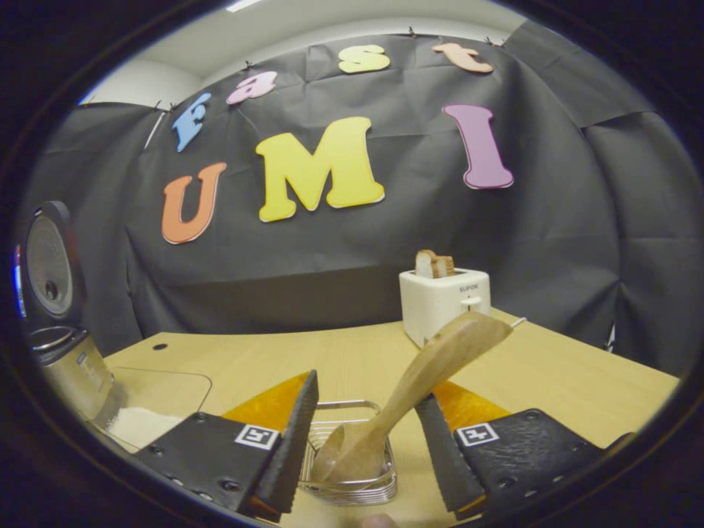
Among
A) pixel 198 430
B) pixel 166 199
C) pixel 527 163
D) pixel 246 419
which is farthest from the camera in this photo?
pixel 166 199

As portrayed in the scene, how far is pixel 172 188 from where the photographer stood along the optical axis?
0.72 m

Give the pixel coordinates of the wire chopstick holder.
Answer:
[350,488]

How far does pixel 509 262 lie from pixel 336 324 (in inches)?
20.21

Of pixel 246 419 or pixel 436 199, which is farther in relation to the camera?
pixel 436 199

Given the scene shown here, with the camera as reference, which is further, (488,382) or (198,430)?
(488,382)

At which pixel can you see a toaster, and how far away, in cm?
[445, 300], 36.1 cm

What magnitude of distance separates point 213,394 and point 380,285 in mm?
474

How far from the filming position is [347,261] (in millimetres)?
606

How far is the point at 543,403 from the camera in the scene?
0.582ft

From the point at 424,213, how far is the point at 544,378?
48.0 centimetres

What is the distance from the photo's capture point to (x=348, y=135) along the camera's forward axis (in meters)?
0.58

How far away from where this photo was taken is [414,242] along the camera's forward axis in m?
0.58

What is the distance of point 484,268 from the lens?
56.9 centimetres

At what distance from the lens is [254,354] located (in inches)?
19.57

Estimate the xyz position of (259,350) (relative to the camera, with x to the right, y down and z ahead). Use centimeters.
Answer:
(-22.4, 23.2, 51.7)

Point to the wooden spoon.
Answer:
(416, 385)

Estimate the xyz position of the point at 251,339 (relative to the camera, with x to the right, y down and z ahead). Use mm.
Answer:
(-286, 235, 607)

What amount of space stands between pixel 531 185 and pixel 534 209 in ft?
0.27

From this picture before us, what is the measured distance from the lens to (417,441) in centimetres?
18.0
